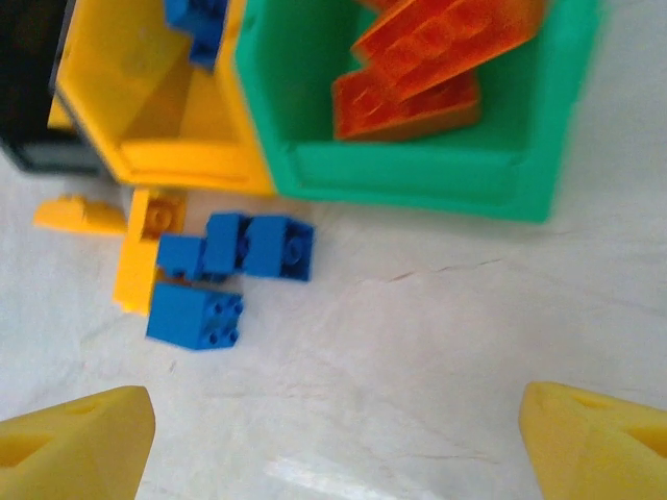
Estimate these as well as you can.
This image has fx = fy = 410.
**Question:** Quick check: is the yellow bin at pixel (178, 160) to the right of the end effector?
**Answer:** no

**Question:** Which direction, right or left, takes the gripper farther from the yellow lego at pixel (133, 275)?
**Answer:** right

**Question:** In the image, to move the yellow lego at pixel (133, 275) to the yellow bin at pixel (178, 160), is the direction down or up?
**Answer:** up

